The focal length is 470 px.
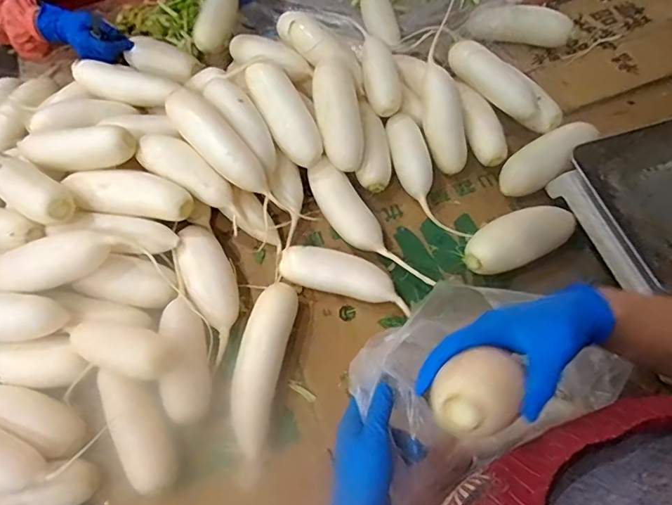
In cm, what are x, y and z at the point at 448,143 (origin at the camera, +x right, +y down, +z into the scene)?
(17.5, -16.8, 73.5)

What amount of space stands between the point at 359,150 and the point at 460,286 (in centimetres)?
27.9

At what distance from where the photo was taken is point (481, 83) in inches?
29.61

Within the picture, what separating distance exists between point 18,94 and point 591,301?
920 mm

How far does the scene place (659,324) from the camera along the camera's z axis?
0.393m

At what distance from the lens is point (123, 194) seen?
2.119ft

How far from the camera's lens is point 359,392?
465 mm

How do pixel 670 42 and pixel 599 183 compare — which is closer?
pixel 599 183

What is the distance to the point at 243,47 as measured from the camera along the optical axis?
0.801m

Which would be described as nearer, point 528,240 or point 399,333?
point 399,333

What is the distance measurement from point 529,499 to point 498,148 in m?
0.558

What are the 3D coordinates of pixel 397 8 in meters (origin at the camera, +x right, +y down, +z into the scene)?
(0.124, -0.494, 0.968)

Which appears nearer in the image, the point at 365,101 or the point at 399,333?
the point at 399,333

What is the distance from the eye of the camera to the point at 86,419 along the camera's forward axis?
1.997 feet

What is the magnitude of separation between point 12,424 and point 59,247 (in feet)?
0.715

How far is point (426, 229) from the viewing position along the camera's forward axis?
2.358 ft

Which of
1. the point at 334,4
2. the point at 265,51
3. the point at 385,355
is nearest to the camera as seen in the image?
the point at 385,355

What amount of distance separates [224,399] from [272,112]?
408mm

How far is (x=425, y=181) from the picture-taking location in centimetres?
71.9

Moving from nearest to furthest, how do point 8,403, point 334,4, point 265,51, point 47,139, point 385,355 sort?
point 385,355, point 8,403, point 47,139, point 265,51, point 334,4

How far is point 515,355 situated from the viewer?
1.253ft

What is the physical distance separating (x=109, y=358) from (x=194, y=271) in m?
0.154

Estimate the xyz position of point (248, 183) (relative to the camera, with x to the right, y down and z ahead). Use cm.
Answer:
(-12.0, -9.4, 65.4)
